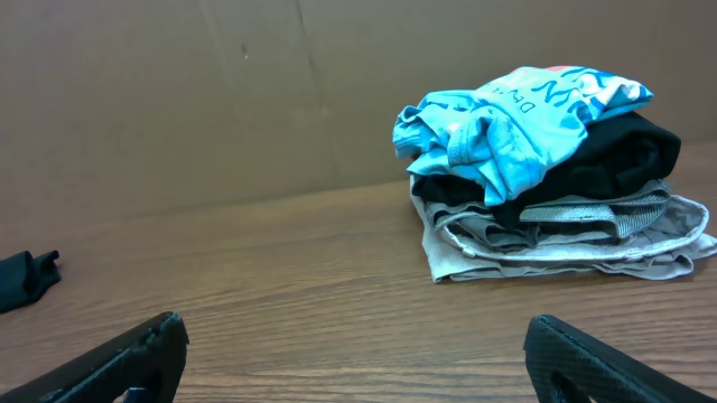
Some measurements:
Which of the surface at column 328, row 208 and the beige garment near column 571, row 234 is at the front, depth-wise? Reply in plain English. -> It's the beige garment near column 571, row 234.
Which is farther from the spot the photo was taken from, the surface at column 247, row 162 or the light blue tee near column 510, row 118? Reply in plain English. -> The surface at column 247, row 162 is the more distant one.
Now determine: the surface at column 86, row 71 or the surface at column 441, row 172, which is farther from the camera? Reply in plain English. -> The surface at column 86, row 71 is the farther one.
If I'm looking through this camera, how far away is the surface at column 39, row 56? Reply in plain English. -> Depth: 0.585 m.
Tell me: the surface at column 621, row 301 or the surface at column 272, row 270, which is nearer the camera? Reply in plain English. -> The surface at column 621, row 301 is closer to the camera.
Compute the norm of the vector from the light blue tee near column 510, row 118 to the surface at column 39, row 56. Reply in plain English. -> Best guess: 0.719 m.
